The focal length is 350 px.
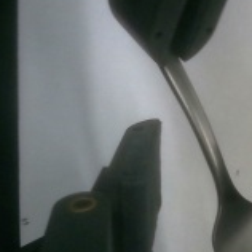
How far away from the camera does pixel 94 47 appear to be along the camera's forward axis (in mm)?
188

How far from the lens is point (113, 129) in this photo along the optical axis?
17.3 cm

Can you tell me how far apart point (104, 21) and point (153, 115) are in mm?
60

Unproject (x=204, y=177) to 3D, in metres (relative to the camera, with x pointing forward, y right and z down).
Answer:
(0.171, 0.040, 0.026)

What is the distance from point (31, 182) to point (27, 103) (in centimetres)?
3.8

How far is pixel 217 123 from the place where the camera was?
7.18 inches

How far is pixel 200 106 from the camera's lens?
0.360ft

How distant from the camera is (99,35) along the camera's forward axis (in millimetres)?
190

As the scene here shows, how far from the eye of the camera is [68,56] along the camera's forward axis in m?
0.183

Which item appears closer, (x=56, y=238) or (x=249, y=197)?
(x=56, y=238)

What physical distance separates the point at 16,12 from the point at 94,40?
0.138ft

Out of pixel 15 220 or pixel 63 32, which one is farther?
pixel 63 32

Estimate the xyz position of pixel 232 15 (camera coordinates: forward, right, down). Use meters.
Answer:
(0.209, 0.066, -0.070)

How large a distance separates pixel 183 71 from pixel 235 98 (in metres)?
0.087

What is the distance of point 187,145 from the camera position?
17.6 centimetres

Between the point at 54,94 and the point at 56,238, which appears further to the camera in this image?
the point at 54,94

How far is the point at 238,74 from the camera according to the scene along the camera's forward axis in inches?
7.68
